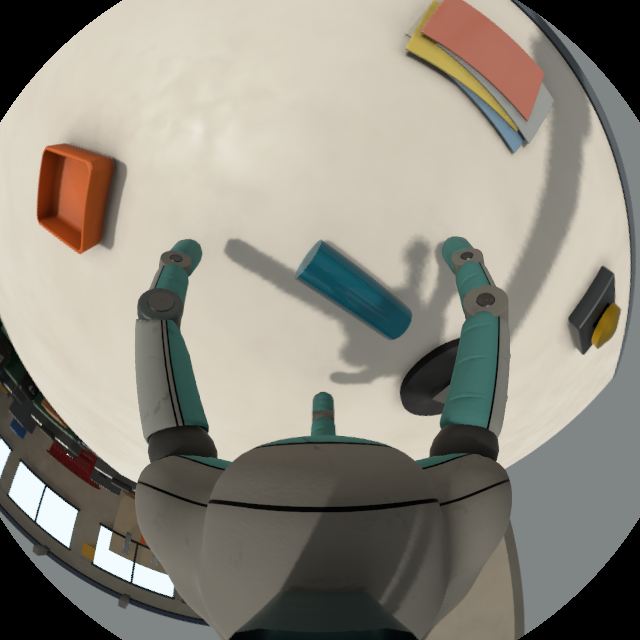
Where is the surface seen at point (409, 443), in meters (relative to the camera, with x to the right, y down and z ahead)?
(0.190, 0.262, 0.405)

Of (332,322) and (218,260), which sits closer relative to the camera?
(218,260)

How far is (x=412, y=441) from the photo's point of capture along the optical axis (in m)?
0.400

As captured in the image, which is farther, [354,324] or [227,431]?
[227,431]

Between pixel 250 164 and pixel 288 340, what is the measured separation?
172 millimetres

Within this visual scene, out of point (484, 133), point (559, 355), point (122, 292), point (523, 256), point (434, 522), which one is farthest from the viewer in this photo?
point (559, 355)

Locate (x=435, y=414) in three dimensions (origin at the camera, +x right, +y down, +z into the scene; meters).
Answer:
(0.188, 0.154, 0.315)

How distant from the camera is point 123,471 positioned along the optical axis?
1.365m

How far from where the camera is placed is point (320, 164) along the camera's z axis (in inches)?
5.54

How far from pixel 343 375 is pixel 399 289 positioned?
12.6 cm

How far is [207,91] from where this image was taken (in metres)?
0.096

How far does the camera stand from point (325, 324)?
225mm

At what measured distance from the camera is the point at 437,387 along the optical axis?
0.263 meters

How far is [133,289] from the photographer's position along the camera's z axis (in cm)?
19.8

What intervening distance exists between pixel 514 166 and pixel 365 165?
0.499ft

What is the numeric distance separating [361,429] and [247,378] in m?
0.214

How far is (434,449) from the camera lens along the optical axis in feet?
0.180

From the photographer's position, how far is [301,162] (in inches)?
5.50

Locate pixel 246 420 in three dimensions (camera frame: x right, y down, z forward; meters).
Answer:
(-0.123, 0.168, 0.341)

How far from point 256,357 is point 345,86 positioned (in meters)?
0.277

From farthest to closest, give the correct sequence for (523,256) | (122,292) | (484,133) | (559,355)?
(559,355)
(122,292)
(523,256)
(484,133)

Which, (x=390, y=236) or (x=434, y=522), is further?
(x=390, y=236)

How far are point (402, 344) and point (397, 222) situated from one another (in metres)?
0.134
